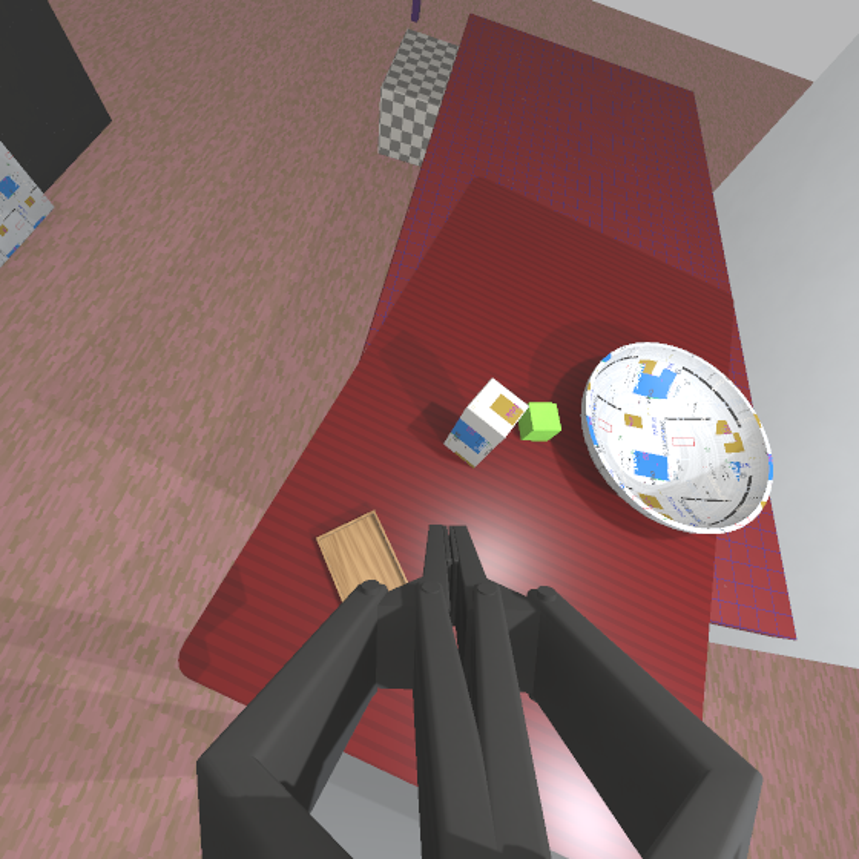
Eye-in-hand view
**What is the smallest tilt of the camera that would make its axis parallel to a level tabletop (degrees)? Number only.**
66

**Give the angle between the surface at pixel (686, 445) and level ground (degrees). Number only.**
26

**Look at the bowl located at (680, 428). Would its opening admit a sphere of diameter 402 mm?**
No.

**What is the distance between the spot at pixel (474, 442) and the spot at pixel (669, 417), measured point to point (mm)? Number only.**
268

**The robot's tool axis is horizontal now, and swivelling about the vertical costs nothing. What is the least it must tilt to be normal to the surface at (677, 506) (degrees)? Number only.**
55

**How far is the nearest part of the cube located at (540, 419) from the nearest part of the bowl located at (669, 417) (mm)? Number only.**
20

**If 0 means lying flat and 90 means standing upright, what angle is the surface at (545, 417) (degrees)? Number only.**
0

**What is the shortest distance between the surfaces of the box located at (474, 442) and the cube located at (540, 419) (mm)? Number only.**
32

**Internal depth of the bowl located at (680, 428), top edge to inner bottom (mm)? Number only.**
53

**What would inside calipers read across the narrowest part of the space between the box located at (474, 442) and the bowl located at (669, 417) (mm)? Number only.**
77

